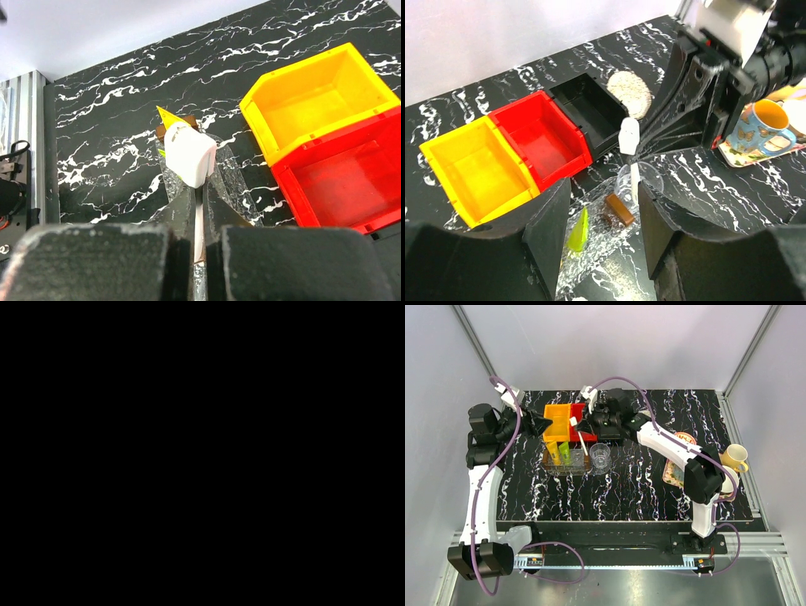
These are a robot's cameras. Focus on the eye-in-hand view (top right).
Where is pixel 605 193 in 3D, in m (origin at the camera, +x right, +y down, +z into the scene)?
(-0.003, 0.083, 0.503)

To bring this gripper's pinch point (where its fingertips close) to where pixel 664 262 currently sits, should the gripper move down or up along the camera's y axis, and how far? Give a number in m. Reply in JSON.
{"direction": "down", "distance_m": 0.018}

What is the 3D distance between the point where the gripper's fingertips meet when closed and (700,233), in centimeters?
8.6

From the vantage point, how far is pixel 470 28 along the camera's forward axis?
49.2 centimetres

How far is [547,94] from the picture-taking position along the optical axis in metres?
0.50

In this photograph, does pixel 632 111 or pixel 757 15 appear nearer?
pixel 757 15

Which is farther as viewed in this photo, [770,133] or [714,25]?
[770,133]

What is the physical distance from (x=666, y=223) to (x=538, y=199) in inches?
2.16

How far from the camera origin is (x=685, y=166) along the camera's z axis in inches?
22.44

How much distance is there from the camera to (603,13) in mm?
692

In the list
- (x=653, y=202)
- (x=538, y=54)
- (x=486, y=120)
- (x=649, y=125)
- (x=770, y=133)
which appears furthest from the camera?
(x=538, y=54)

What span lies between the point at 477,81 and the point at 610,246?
1.616ft

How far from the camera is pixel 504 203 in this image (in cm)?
41.4

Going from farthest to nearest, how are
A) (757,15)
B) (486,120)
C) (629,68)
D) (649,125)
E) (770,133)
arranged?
(629,68)
(770,133)
(486,120)
(649,125)
(757,15)

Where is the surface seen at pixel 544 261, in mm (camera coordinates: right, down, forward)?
(-23, 39, 87)

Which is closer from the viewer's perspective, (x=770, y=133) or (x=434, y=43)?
(x=434, y=43)

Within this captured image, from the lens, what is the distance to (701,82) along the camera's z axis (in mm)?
184

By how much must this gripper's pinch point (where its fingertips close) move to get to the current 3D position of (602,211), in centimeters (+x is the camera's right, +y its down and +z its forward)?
(-0.5, 9.5, 32.9)

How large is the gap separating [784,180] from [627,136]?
57.8 cm

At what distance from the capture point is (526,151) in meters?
0.52

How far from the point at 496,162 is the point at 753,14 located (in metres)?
0.48

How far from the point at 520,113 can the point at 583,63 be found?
0.27 m

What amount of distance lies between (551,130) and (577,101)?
107 millimetres

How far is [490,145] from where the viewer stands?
0.50m

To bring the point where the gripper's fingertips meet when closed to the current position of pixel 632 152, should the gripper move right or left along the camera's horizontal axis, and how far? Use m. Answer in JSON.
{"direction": "right", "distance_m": 0.026}

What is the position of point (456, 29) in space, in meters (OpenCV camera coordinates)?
(-0.295, -0.242, 0.475)

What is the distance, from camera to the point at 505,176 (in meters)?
0.48
